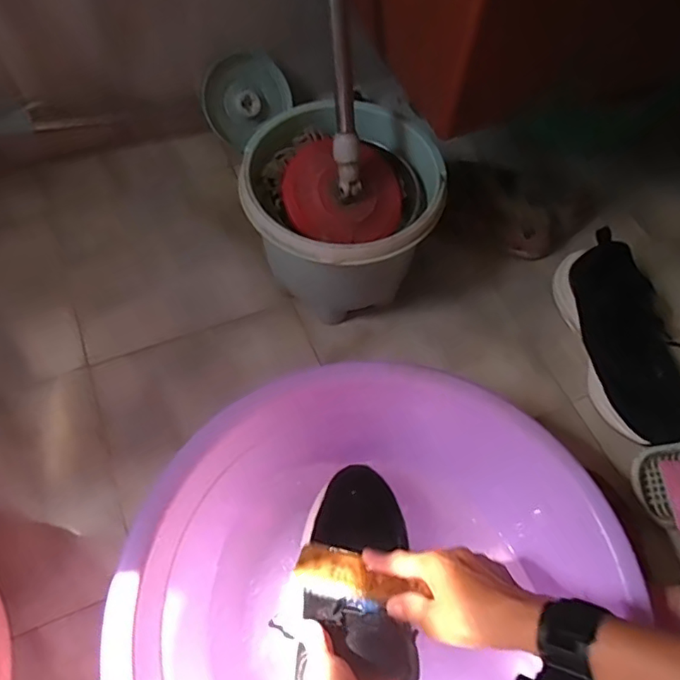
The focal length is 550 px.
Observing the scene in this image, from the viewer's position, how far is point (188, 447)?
0.53 meters

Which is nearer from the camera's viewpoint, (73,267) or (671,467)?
(671,467)

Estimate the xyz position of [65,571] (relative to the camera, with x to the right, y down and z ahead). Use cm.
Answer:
(-30.7, 25.9, 61.6)

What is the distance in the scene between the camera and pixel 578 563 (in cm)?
52.6

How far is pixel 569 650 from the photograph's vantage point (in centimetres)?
36.9

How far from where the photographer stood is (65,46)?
2.630ft

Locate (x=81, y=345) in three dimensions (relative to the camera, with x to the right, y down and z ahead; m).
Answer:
(-0.356, 0.007, 0.757)

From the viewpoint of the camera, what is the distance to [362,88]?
99.8 cm

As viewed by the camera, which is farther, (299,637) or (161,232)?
(161,232)

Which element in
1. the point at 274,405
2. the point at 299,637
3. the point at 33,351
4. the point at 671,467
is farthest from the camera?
the point at 33,351

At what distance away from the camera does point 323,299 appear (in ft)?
2.56

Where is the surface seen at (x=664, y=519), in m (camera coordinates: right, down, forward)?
(0.387, 0.214, 0.657)

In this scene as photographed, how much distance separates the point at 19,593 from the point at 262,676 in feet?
0.91

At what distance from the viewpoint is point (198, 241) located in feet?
2.75

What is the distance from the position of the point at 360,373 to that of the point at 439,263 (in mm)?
308

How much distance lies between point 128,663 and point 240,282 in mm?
513

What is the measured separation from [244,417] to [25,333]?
0.40m

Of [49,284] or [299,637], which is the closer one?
[299,637]

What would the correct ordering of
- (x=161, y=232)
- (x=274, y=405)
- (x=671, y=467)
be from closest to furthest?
(x=274, y=405) < (x=671, y=467) < (x=161, y=232)

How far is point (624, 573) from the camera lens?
48.1cm

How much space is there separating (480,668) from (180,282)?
2.028 feet

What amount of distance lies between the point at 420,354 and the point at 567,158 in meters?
0.43

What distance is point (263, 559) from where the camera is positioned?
1.961ft
